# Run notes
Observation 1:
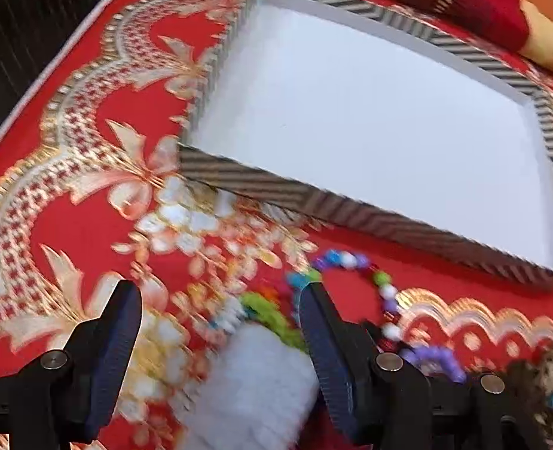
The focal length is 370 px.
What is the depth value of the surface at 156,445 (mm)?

roughly 167 millimeters

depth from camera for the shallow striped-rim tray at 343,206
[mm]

roughly 211 millimeters

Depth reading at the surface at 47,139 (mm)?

roughly 224 millimeters

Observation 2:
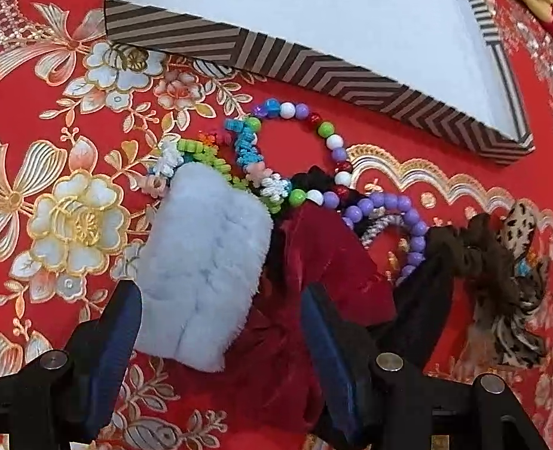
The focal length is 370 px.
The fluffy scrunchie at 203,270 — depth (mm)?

roughly 136 millimeters

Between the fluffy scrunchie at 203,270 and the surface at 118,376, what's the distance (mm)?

roughly 58 millimeters

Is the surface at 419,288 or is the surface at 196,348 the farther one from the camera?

the surface at 419,288

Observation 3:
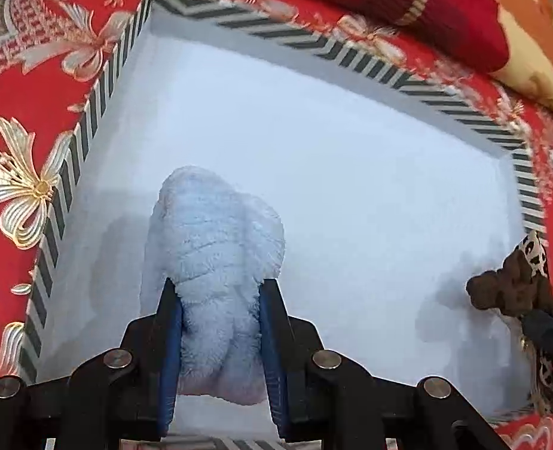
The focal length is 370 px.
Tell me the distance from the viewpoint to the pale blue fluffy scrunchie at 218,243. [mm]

roughly 114 millimeters

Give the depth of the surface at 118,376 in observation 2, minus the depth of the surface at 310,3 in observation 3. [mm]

-187 millimeters

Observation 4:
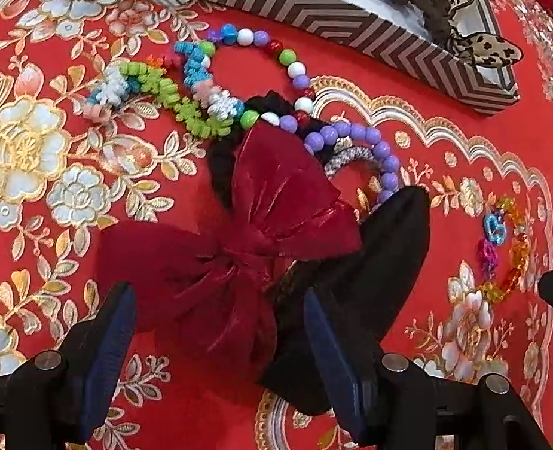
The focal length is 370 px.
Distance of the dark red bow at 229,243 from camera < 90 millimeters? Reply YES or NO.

NO

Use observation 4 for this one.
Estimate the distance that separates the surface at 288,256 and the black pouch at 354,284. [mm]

roughly 28 millimeters

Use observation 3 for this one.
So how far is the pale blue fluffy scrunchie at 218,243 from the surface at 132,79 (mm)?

roughly 130 millimeters

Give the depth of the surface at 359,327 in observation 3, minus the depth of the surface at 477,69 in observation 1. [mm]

-133 millimeters

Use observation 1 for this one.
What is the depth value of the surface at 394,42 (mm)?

roughly 330 millimeters

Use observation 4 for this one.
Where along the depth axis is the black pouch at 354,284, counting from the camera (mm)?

roughly 142 millimeters

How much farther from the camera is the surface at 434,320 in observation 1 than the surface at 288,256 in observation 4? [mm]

83 millimeters

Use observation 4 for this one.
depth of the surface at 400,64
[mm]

roughly 219 millimeters

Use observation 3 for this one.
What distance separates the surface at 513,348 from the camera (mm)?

roughly 244 millimeters

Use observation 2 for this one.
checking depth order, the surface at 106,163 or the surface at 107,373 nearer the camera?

the surface at 107,373

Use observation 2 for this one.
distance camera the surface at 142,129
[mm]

roughly 183 millimeters

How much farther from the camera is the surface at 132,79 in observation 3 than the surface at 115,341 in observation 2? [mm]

100 millimeters

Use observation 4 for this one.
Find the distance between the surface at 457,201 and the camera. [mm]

roughly 228 millimeters

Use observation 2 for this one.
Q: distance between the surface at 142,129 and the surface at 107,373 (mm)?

roughly 140 millimeters

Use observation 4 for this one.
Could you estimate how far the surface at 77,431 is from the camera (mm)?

roughly 60 millimeters

